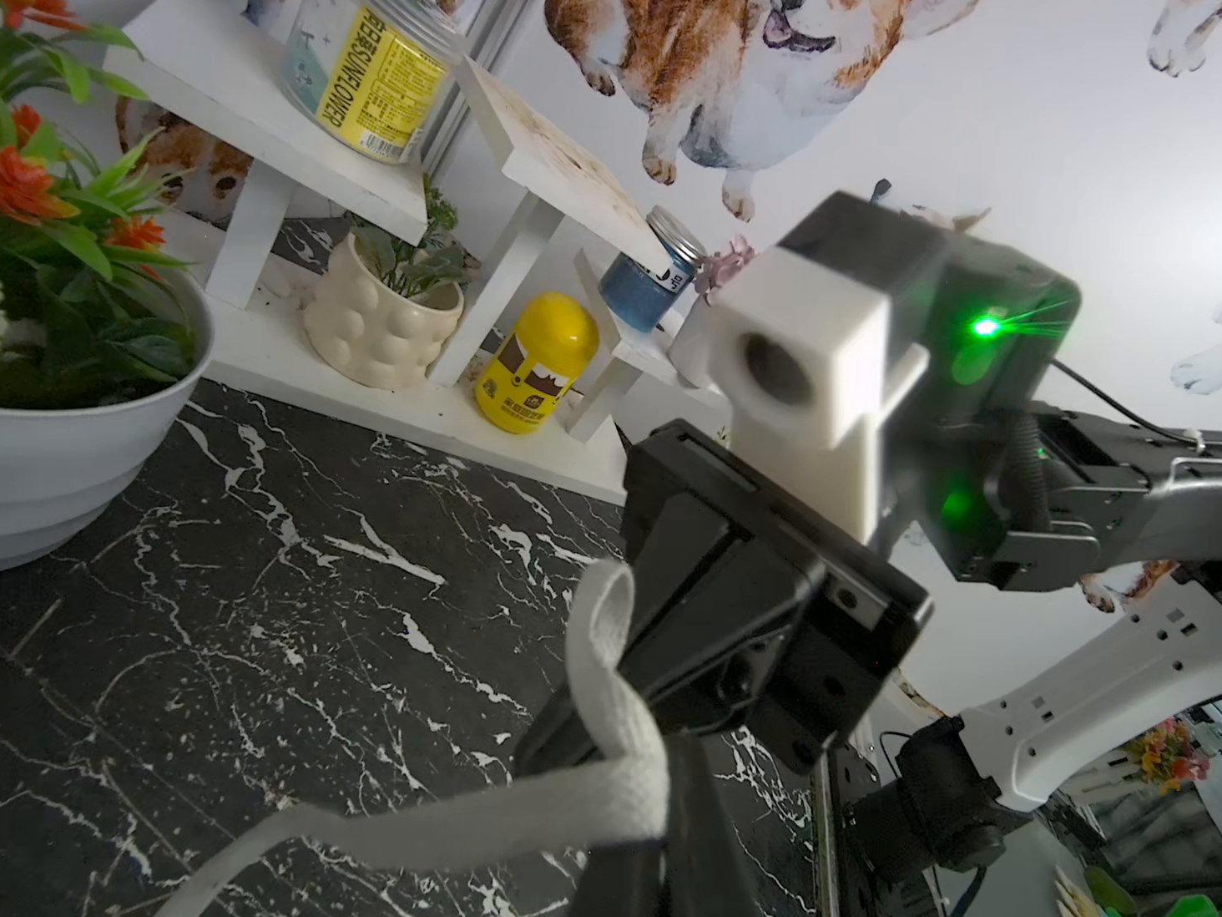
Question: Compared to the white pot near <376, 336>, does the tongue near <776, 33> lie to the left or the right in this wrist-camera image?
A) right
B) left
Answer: A)

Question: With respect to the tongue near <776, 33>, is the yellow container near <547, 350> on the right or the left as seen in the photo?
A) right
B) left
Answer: B)

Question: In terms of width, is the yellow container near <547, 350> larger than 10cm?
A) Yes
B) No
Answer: B)

